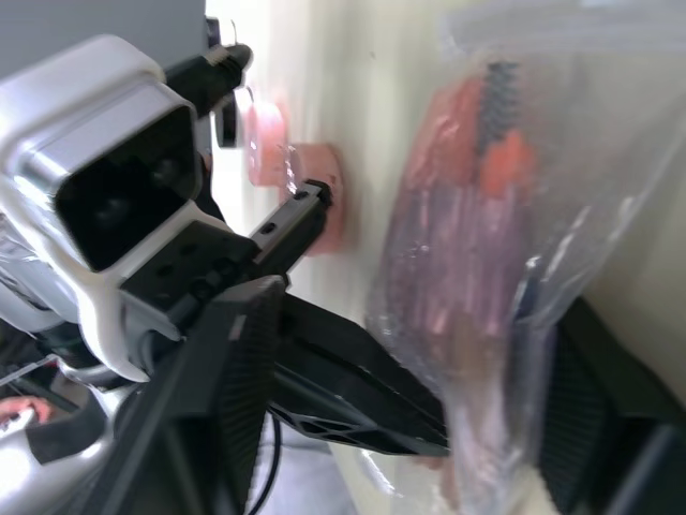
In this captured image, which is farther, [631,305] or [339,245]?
[339,245]

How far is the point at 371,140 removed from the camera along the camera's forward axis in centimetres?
14.6

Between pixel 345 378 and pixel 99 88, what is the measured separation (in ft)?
0.277

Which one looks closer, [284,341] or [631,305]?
[631,305]

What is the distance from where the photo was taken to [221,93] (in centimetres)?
15.4

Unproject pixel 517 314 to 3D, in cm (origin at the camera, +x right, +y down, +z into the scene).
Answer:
(3.1, 1.1, 7.3)

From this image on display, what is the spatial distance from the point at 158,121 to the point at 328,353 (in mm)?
67

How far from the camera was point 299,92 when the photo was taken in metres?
0.214

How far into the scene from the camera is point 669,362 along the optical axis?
6.4 cm

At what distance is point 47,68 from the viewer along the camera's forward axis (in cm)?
8.9

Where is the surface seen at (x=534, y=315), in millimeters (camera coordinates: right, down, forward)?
(33, 11, 71)

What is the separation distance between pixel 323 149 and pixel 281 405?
0.110m

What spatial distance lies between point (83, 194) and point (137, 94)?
2.6 cm

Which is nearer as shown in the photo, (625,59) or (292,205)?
(625,59)

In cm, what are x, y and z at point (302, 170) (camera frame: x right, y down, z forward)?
(-1.6, -3.4, 17.2)

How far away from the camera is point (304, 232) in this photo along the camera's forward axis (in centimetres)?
14.5

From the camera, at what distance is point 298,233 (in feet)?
0.465

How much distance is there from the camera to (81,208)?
0.302ft

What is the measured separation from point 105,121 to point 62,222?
0.077 feet

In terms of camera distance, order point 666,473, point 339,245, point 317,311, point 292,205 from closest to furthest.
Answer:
1. point 666,473
2. point 317,311
3. point 292,205
4. point 339,245

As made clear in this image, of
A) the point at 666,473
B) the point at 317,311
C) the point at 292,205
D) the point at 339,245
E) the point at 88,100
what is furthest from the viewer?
the point at 339,245

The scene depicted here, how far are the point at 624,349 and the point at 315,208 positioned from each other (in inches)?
4.17

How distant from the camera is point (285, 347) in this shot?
0.105 meters
